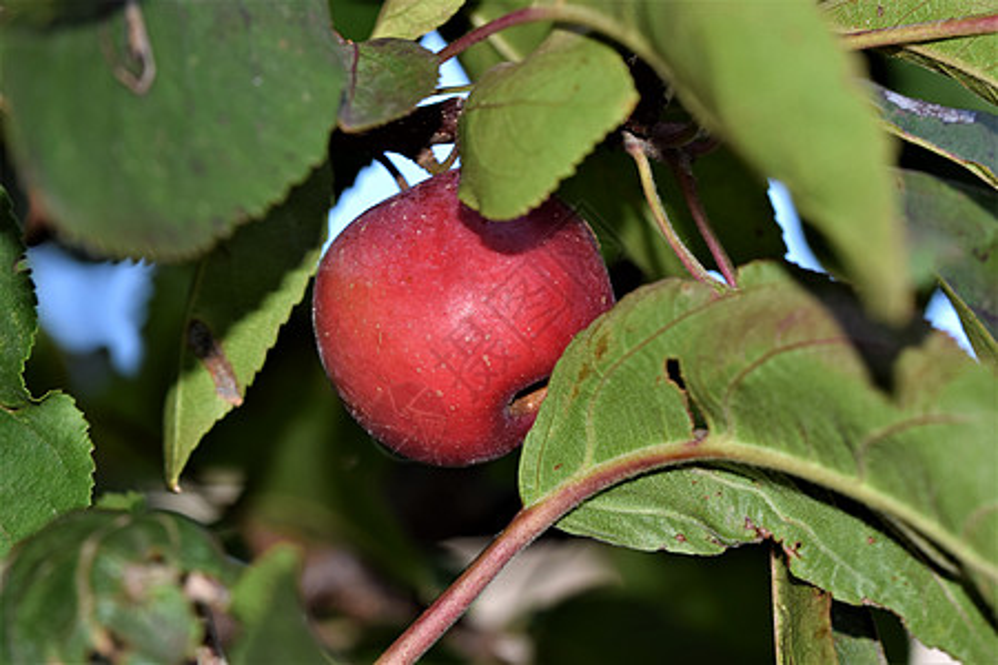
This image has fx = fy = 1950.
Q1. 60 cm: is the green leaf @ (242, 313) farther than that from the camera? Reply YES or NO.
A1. NO

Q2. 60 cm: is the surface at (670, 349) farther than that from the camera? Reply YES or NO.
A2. NO

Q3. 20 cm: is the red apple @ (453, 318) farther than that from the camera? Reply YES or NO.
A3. YES

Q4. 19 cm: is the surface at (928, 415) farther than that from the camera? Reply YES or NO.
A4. YES

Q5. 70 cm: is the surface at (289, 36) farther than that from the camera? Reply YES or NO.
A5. NO

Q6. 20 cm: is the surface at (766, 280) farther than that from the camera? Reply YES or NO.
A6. YES

